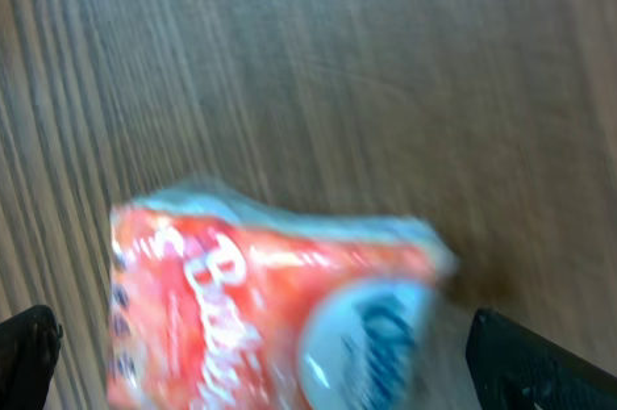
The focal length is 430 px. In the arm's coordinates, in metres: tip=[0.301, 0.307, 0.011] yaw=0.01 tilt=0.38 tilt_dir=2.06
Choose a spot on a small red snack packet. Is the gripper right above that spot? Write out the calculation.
Small red snack packet: at (267, 312)
Going straight down, the gripper lands at: (262, 328)
Error right in the picture ≈ 0.003 m
Error up in the picture ≈ 0.008 m
Picture right, in the arm's axes = (cos(yaw), sin(yaw)) = (cos(0.01), sin(0.01)) = (1.000, 0.010)
Picture up, in the arm's axes = (-sin(yaw), cos(yaw)) = (-0.010, 1.000)
Move = error right × picture right + error up × picture up = 0.003 × (1.000, 0.010) + 0.008 × (-0.010, 1.000) = (0.003, 0.008) m
Goal = tip + move = (0.301, 0.307) + (0.003, 0.008) = (0.304, 0.315) m
Length of the move = √(0.003² + 0.008²) = 0.009 m
Lined up (within 0.02 m)? 0.009 < 0.02, so yes
